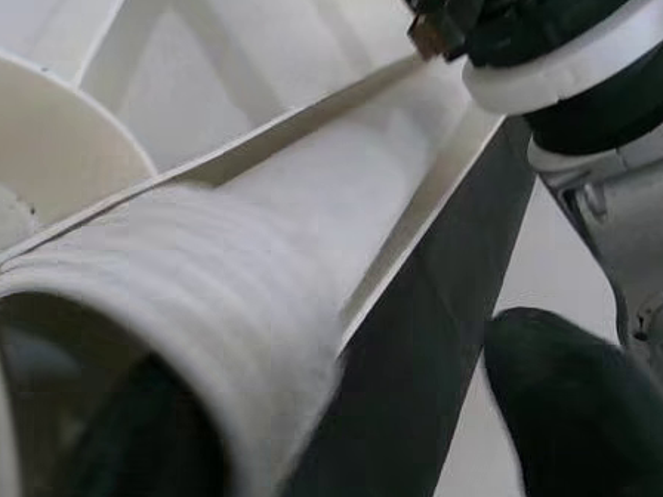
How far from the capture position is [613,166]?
0.572 feet

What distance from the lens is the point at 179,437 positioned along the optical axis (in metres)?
0.066

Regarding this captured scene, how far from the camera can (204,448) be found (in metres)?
0.069

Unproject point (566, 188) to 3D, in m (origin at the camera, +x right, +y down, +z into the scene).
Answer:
(0.071, -0.018, 0.183)

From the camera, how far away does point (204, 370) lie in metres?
0.071

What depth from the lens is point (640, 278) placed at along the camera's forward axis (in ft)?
0.625

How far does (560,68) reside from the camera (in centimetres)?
14.9

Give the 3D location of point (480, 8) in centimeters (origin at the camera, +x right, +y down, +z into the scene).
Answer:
(3.5, -5.6, 14.3)

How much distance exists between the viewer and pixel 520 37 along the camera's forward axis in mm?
151

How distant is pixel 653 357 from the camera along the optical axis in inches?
7.75

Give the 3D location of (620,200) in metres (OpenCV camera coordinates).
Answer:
(0.086, -0.014, 0.179)

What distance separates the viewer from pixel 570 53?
146 millimetres

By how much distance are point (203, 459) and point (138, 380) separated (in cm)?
1.2
